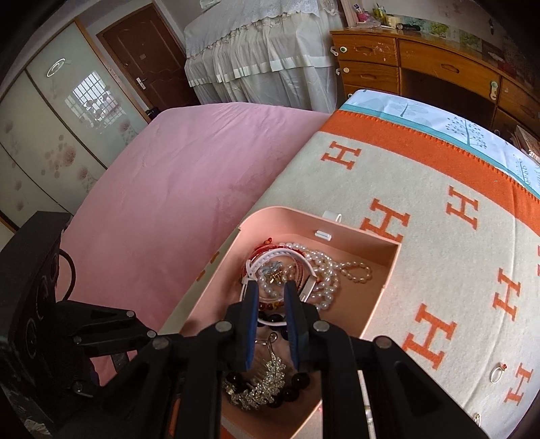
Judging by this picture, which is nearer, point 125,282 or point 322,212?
point 322,212

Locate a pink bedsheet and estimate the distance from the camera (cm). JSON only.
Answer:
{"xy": [176, 176], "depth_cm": 62.9}

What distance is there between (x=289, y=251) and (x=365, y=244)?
0.206 ft

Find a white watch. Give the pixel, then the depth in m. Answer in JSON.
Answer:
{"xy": [305, 267], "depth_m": 0.166}

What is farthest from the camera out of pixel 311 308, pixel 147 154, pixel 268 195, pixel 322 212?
pixel 147 154

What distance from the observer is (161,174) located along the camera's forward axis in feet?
2.263

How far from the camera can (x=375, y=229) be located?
187 mm

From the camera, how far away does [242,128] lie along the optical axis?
0.624 meters

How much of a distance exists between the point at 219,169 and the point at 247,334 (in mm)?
539

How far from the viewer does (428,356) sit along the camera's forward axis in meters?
0.112

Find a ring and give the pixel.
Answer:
(497, 374)

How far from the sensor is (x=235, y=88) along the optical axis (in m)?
1.256

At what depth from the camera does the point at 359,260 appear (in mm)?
173

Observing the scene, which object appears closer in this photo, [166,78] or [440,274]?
[440,274]

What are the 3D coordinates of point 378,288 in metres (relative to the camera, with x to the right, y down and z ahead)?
(0.093, 0.048, 0.155)

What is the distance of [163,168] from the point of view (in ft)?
2.330

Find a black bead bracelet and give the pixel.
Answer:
(297, 380)

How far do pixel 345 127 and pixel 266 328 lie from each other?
29.7cm

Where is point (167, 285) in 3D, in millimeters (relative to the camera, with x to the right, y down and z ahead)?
(-228, 117, 408)

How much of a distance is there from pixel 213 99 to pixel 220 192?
1.676 metres

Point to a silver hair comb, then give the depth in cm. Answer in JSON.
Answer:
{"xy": [263, 382], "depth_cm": 13.5}

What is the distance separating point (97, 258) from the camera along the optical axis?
0.609m

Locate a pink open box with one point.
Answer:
(375, 304)
